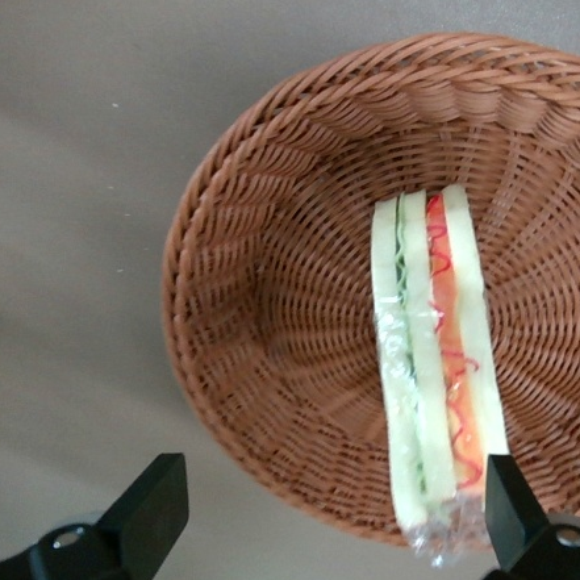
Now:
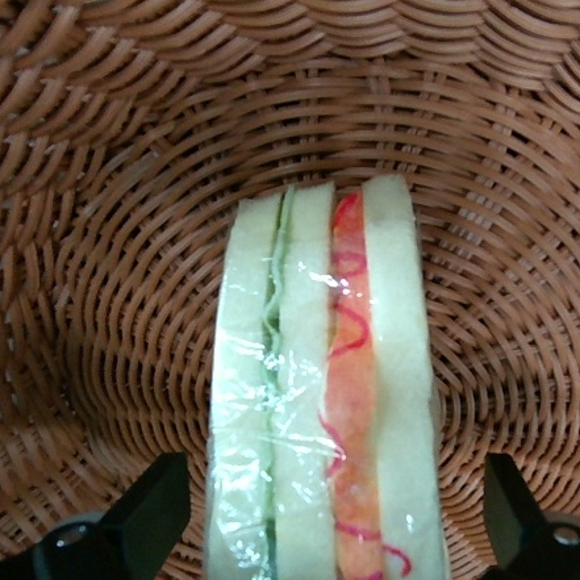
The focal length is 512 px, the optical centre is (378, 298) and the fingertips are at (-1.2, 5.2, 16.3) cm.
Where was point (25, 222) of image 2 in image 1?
[252, 222]
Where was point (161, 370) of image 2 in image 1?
[320, 305]
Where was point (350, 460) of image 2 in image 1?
[447, 320]
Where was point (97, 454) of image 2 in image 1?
[274, 363]
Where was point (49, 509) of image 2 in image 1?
[253, 395]
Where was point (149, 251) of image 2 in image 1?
[317, 235]
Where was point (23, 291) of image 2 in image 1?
[244, 261]
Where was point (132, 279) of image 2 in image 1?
[306, 251]
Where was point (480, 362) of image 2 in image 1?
[509, 287]
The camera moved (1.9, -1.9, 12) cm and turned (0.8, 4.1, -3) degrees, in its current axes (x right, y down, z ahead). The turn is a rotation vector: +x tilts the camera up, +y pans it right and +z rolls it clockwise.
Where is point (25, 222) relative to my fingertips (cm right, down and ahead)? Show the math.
Same point in image 1: (252, 222)
Lens distortion: small
Corrected for the turn = (252, 222) rotated by (-0.8, -4.1, 3) degrees = (217, 220)
Shift in x = 217 − 25 = 192 px
Pixels from centre = 217 − 378 = -161 px
Depth = (focal length × move right − pixels from centre × move ahead) / shift = (512 × 1.9 − (-161) × 12) / 192 = (972.8 − (-1932)) / 192 = 2904.8 / 192 = 15.1 cm
Right of the camera = (x − centre x) × depth / focal length = (25 − 378) × 15.1 / 512 = -10.4 cm
Down from the camera = (y − centre y) × depth / focal length = (222 − 298) × 15.1 / 512 = -2.2 cm
From the fingertips = (right, down, depth) − fingertips = (-10.4, -2.2, 15.1) − (-1.2, 5.2, 16.3) = (-9.2, -7.4, -1.2) cm
Is that point where the fingertips would close? no
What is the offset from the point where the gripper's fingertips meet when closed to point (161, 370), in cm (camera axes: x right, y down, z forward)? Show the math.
Same point in image 1: (320, 305)
Lens distortion: small
Corrected for the turn = (320, 305) rotated by (-0.8, -4.1, 3) degrees = (282, 308)
Shift in x = 282 − 161 = 121 px
Pixels from centre = 282 − 378 = -96 px
Depth = (focal length × move right − pixels from centre × move ahead) / shift = (512 × 1.9 − (-96) × 12) / 121 = (972.8 − (-1152)) / 121 = 2124.8 / 121 = 17.6 cm
Right of the camera = (x − centre x) × depth / focal length = (161 − 378) × 17.6 / 512 = -7.5 cm
Down from the camera = (y − centre y) × depth / focal length = (370 − 298) × 17.6 / 512 = 2.5 cm
From the fingertips = (right, down, depth) − fingertips = (-7.5, 2.5, 17.6) − (-1.2, 5.2, 16.3) = (-6.3, -2.7, 1.3) cm
Is that point where the fingertips would close? no
